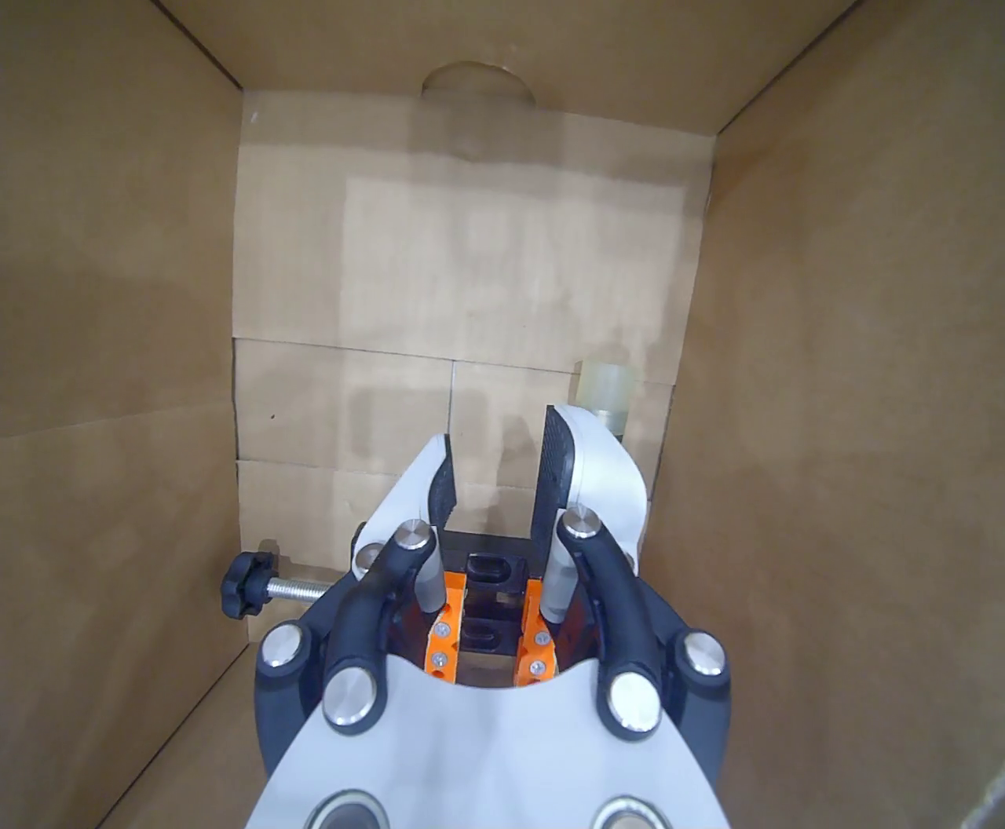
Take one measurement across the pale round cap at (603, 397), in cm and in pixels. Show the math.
Actual span ≈ 2.8 cm
Endpoints: (576, 391), (629, 404)
Span in pixels = √((629 - 576)² + (404 - 391)²) = 55 px
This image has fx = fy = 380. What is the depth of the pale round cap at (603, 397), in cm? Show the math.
Depth = focal length × actual span / span in pixels = 380 × 2.8 / 55 = 19.3 cm
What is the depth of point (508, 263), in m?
0.18
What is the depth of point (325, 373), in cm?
18.5
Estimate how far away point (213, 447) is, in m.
0.17
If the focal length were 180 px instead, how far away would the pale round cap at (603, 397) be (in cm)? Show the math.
Depth = focal length × actual span / span in pixels = 180 × 2.8 / 55 = 9.2 cm
